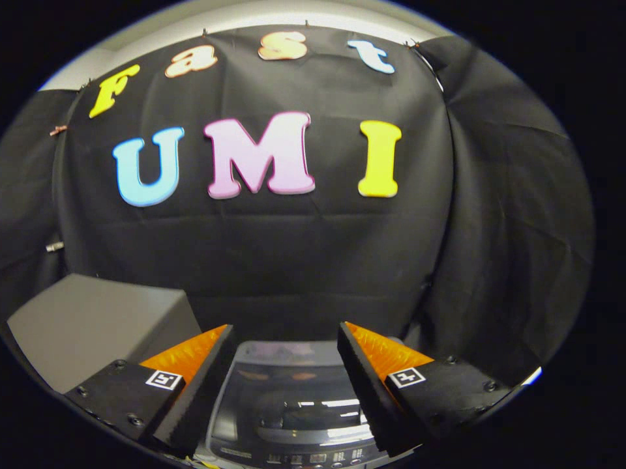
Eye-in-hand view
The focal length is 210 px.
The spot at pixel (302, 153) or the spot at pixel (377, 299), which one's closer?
spot at pixel (302, 153)
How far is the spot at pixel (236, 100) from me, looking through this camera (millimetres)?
578
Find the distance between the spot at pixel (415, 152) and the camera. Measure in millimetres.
724
